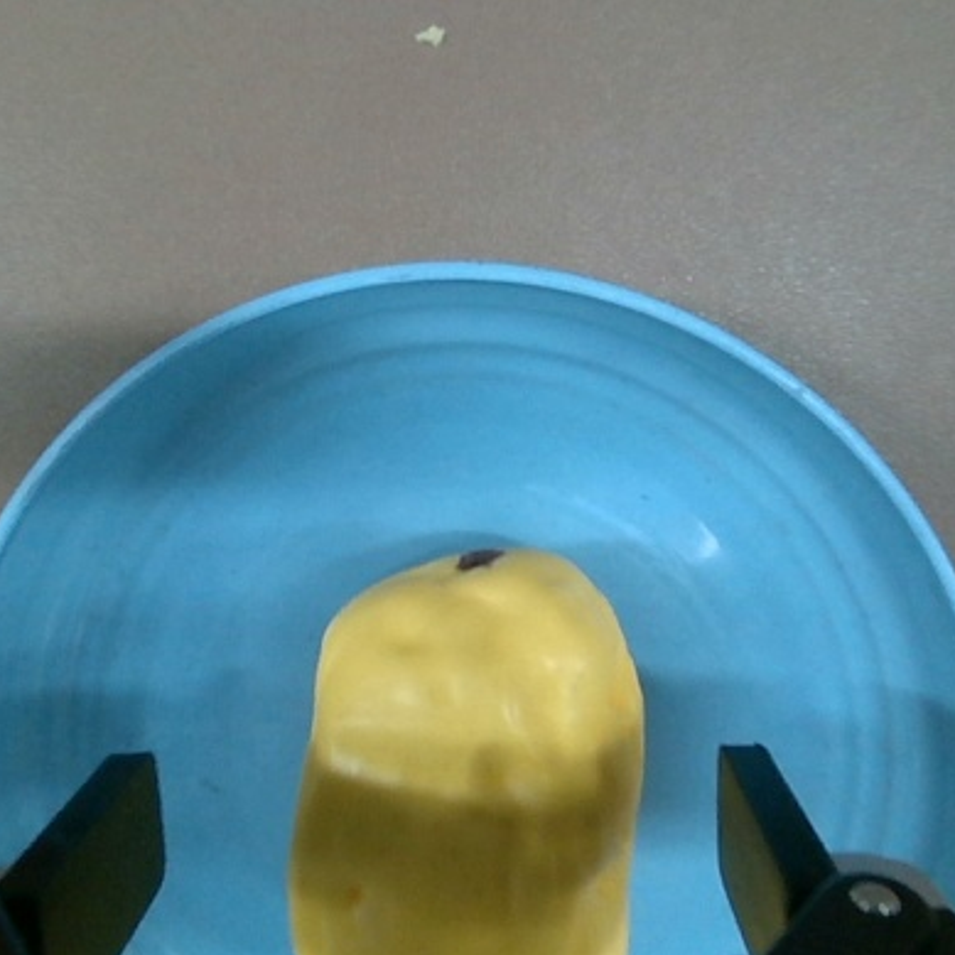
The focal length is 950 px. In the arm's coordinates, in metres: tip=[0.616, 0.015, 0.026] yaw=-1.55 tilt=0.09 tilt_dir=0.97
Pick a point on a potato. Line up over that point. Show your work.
Potato: pixel (475, 811)
Going straight down, the gripper lands at: (441, 779)
Gap right in the picture ~ 0.008 m
Gap up in the picture ~ 0.004 m
Picture right, in the arm's axes = (cos(yaw), sin(yaw)) = (cos(-1.55), sin(-1.55)) = (0.021, -1.000)
Picture up, in the arm's axes = (-sin(yaw), cos(yaw)) = (1.000, 0.021)
Move = gap right * picture right + gap up * picture up = 0.008 * (0.021, -1.000) + 0.004 * (1.000, 0.021) = (0.004, -0.008) m
Target = tip + move = (0.616, 0.015) + (0.004, -0.008) = (0.620, 0.007) m
Length of the move = sqrt(0.004**2 + (-0.008)**2) = 0.009 m
Lined up already (within 0.02 m)? 0.009 < 0.02, so yes
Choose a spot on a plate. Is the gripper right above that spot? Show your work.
Plate: pixel (448, 408)
Going straight down, the gripper lands at: (441, 779)
Gap right in the picture ~ 0.000 m
Gap up in the picture ~ 0.063 m
Picture right, in the arm's axes = (cos(yaw), sin(yaw)) = (cos(-1.55), sin(-1.55)) = (0.021, -1.000)
Picture up, in the arm's axes = (-sin(yaw), cos(yaw)) = (1.000, 0.021)
Move = gap right * picture right + gap up * picture up = 0.000 * (0.021, -1.000) + 0.063 * (1.000, 0.021) = (0.063, 0.001) m
Target = tip + move = (0.616, 0.015) + (0.063, 0.001) = (0.679, 0.016) m
Length of the move = sqrt(0.063**2 + 0.001**2) = 0.063 m
Lined up (within 0.02 m)? 0.063 >= 0.02, so no
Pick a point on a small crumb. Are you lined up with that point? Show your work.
Small crumb: pixel (428, 38)
Going straight down, the gripper lands at: (441, 779)
Gap right in the picture ~ -0.004 m
Gap up in the picture ~ 0.135 m
Picture right, in the arm's axes = (cos(yaw), sin(yaw)) = (cos(-1.55), sin(-1.55)) = (0.021, -1.000)
Picture up, in the arm's axes = (-sin(yaw), cos(yaw)) = (1.000, 0.021)
Move = gap right * picture right + gap up * picture up = -0.004 * (0.021, -1.000) + 0.135 * (1.000, 0.021) = (0.135, 0.007) m
Target = tip + move = (0.616, 0.015) + (0.135, 0.007) = (0.751, 0.022) m
Length of the move = sqrt(0.135**2 + 0.007**2) = 0.135 m
Lined up (within 0.02 m)? 0.135 >= 0.02, so no
